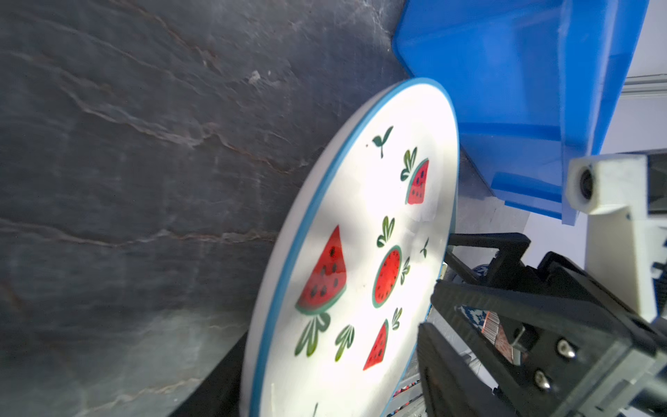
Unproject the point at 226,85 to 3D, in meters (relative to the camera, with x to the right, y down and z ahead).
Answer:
(-0.045, -0.045, 0.096)

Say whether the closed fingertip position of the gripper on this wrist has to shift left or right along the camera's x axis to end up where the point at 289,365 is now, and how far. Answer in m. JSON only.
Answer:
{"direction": "left", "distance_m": 0.019}

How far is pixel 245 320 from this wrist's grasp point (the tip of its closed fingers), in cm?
6.0

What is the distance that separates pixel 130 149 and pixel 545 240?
0.829m

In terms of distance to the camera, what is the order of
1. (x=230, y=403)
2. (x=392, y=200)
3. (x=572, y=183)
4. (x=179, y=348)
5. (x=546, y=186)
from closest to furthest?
(x=230, y=403), (x=179, y=348), (x=392, y=200), (x=572, y=183), (x=546, y=186)

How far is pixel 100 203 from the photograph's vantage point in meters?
0.079

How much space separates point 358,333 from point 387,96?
0.130 meters

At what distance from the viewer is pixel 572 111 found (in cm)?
12.3

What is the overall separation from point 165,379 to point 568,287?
23.2cm

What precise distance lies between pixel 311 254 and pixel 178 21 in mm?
92

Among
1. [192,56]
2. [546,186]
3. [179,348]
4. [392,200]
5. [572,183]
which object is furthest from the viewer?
[546,186]

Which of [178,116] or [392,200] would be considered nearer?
[178,116]

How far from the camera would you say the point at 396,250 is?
165 millimetres

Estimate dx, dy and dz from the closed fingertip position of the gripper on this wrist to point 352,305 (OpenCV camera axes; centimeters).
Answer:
(0.9, 0.4, 4.3)

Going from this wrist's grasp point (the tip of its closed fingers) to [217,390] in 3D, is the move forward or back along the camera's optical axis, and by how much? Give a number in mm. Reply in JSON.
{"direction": "back", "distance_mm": 31}

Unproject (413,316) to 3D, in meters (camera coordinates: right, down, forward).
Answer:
(0.067, 0.091, 0.207)

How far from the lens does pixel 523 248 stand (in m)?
0.206

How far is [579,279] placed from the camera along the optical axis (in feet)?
0.489

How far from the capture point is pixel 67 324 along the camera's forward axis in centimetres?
8.1

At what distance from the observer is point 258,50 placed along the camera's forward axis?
0.100 meters

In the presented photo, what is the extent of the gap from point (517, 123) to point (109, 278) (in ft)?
0.794

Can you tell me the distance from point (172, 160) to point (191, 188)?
0.012 metres

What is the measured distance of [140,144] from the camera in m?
0.083

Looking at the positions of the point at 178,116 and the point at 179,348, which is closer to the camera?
the point at 178,116

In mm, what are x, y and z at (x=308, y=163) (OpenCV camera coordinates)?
(-16, -22, 131)

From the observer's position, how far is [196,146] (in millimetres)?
94

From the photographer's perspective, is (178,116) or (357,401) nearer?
(178,116)
